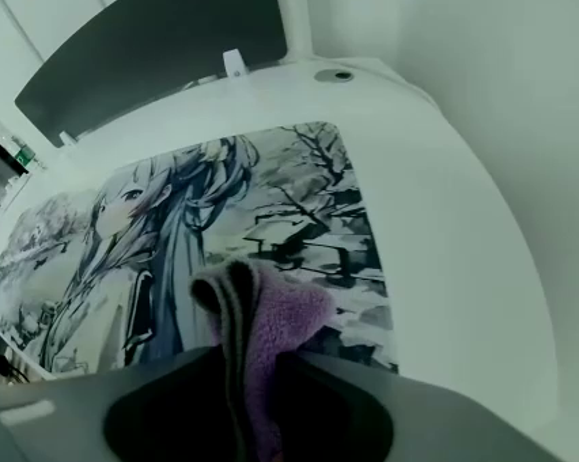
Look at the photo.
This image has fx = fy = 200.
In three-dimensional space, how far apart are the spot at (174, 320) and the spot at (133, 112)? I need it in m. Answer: 0.574 m
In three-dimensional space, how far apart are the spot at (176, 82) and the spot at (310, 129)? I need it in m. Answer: 0.390 m
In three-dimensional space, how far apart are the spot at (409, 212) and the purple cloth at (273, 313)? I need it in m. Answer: 0.134 m
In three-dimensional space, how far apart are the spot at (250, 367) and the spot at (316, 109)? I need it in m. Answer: 0.289 m
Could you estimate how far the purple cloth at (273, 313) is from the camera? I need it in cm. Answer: 8.9 cm
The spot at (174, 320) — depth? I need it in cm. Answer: 12.6 cm
